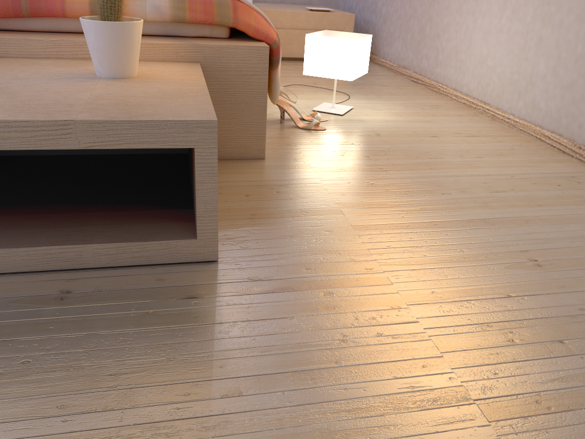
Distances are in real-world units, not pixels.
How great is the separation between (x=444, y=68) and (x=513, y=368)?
2.32 metres

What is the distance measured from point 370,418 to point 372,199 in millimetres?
799

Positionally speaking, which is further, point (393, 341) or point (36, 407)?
point (393, 341)

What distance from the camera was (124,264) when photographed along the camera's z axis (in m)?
1.03

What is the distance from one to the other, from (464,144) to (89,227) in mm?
1457

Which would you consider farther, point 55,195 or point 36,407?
point 55,195

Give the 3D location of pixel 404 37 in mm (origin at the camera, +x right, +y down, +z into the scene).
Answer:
(728, -1179, 3284)

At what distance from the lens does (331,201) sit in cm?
140

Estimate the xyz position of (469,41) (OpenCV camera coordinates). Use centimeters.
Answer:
(90, -90, 257)

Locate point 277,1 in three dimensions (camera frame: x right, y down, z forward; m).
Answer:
(-0.12, -1.85, 4.31)

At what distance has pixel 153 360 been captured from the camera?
80 cm

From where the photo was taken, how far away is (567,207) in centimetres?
145

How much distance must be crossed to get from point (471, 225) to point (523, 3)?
1373mm

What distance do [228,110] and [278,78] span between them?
0.69 ft

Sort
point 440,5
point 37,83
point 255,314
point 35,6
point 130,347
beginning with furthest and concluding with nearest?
point 440,5 > point 35,6 > point 37,83 > point 255,314 > point 130,347

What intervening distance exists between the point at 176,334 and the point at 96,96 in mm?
531

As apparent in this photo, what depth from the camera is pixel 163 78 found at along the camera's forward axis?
1265mm

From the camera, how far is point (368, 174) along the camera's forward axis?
1.61 m

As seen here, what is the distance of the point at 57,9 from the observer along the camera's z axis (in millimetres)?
1440

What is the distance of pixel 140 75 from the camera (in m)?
1.28

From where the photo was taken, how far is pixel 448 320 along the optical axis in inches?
36.8

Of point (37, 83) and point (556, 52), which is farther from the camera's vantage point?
point (556, 52)

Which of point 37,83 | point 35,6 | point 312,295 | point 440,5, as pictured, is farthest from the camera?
point 440,5
